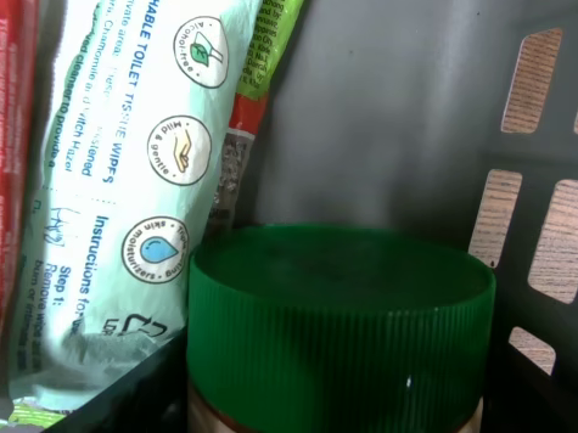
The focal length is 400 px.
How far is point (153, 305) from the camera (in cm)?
8.7
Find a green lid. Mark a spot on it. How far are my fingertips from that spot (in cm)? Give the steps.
Where the fingertips would meet: pixel (332, 355), depth ≈ 9.5 cm
Green lid: pixel (386, 352), depth ≈ 6.6 cm
Ahead = object depth − fingertip depth = 6.6 − 9.5 = -2.9 cm
Right of the fingertips ≈ 0.9 cm
Down from the fingertips ≈ -1.1 cm
Total distance = √(ahead² + right² + down²) = √((-2.9)² + 0.9² + (-1.1)²) = 3.2 cm
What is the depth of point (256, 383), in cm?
6.9
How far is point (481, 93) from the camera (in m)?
0.114
